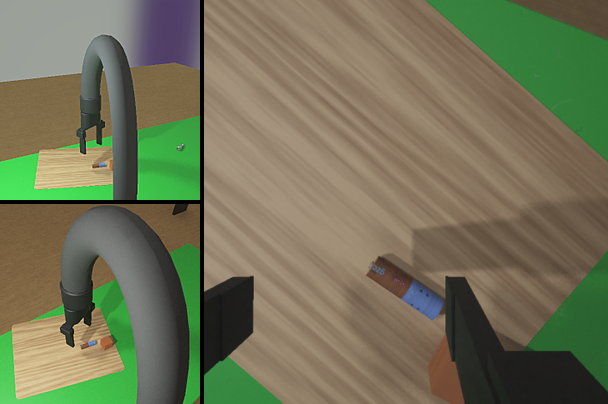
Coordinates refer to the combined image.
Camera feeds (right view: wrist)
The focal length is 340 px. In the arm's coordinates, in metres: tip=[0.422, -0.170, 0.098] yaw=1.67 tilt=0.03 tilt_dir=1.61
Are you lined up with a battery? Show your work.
Battery: pixel (405, 288)
Going straight down, the gripper lands at: (369, 258)
Error right in the picture ≈ 0.024 m
Error up in the picture ≈ -0.014 m
Picture right, in the arm's axes = (cos(yaw), sin(yaw)) = (cos(1.67), sin(1.67)) = (-0.099, 0.995)
Picture up, in the arm's axes = (-sin(yaw), cos(yaw)) = (-0.995, -0.099)
Move = error right × picture right + error up × picture up = 0.024 × (-0.099, 0.995) + (-0.014) × (-0.995, -0.099) = (0.012, 0.025) m
Target = tip + move = (0.422, -0.170) + (0.012, 0.025) = (0.434, -0.145) m
Distance to move = √(0.012² + 0.025²) = 0.028 m
Lined up (within 0.02 m)? 0.028 ≥ 0.02, so no
